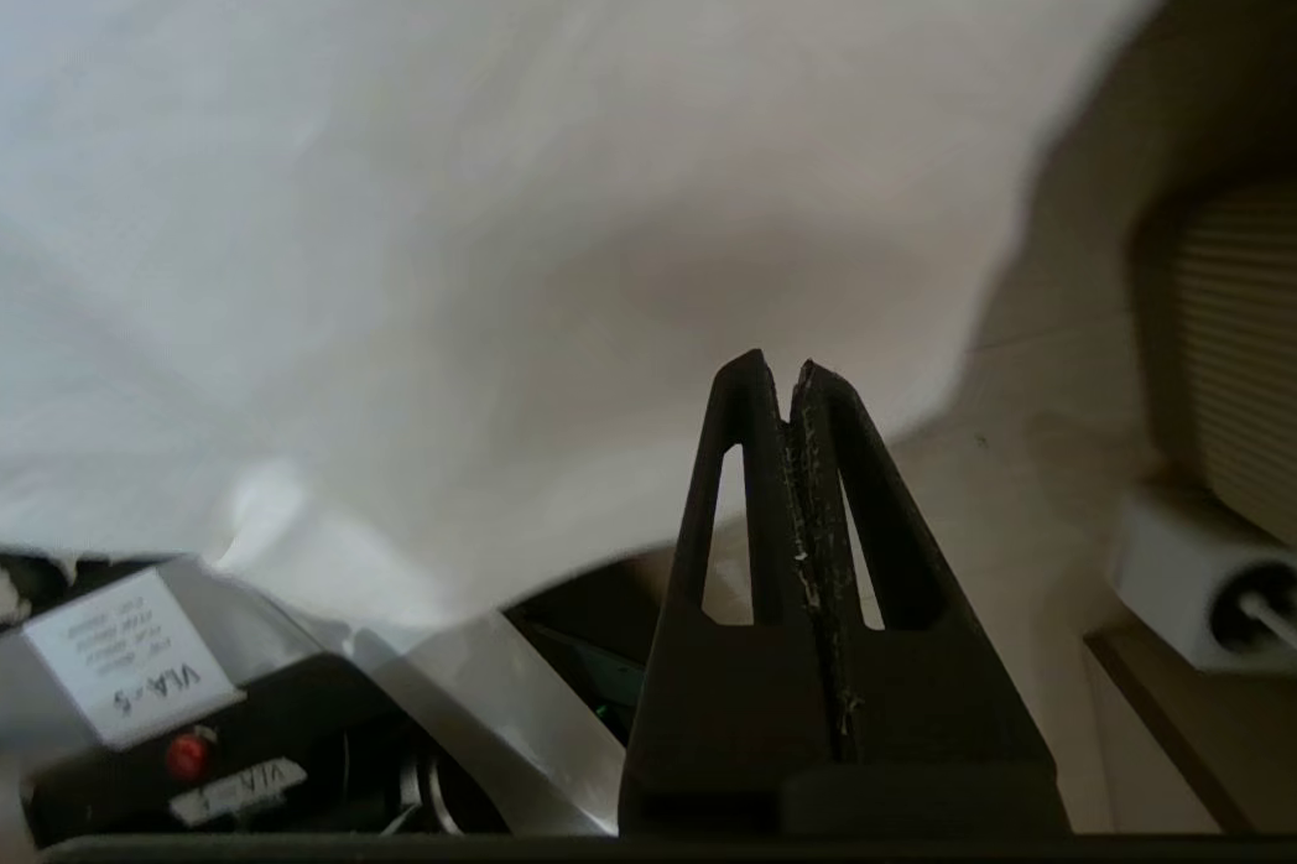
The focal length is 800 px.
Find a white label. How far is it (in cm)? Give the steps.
Position in the image: (118, 645)
Edges: (86, 597), (175, 725)
Size in the image = √((175 − 86)² + (725 − 597)²) = 156 px
Real size ≈ 10.3 cm
Depth = focal length × real size / size in the image = 800 × 10.3 / 156 = 52.8 cm
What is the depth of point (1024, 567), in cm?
80.4
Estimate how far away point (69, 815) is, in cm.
55.1
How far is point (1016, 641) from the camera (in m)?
0.84
